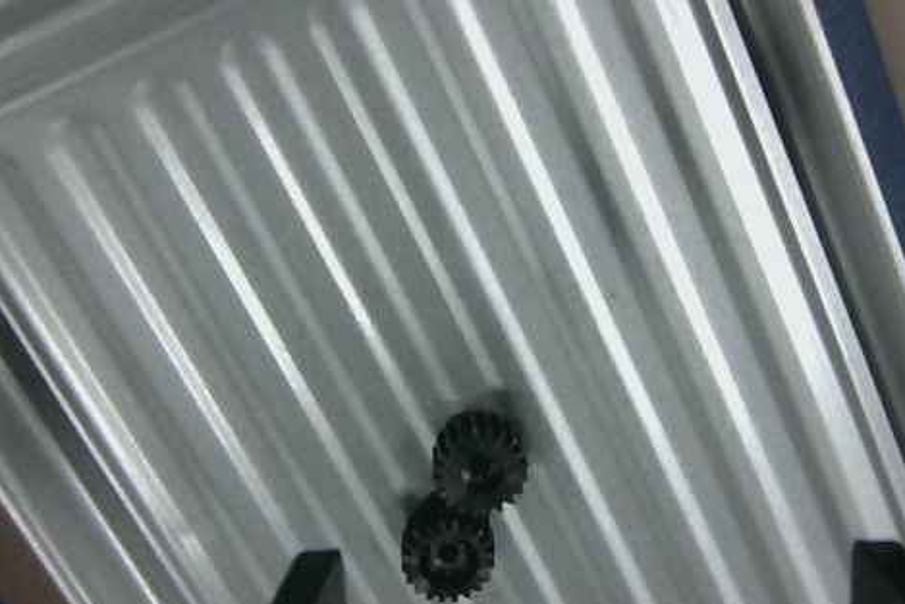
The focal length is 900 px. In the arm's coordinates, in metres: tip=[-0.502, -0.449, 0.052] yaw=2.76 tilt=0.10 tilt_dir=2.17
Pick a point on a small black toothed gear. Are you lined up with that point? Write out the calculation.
Small black toothed gear: at (477, 450)
Going straight down, the gripper lands at: (560, 460)
Gap right in the image ~ -0.020 m
Gap up in the image ~ 0.006 m
Image right, in the arm's axes = (cos(yaw), sin(yaw)) = (cos(2.76), sin(2.76)) = (-0.928, 0.372)
Image up, in the arm's axes = (-sin(yaw), cos(yaw)) = (-0.372, -0.928)
Move = gap right * image right + gap up * image up = -0.020 * (-0.928, 0.372) + 0.006 * (-0.372, -0.928) = (0.016, -0.013) m
Target = tip + move = (-0.502, -0.449) + (0.016, -0.013) = (-0.486, -0.462) m
Distance to move = sqrt(0.016**2 + (-0.013)**2) = 0.021 m
Lined up (within 0.02 m)? 0.021 >= 0.02, so no
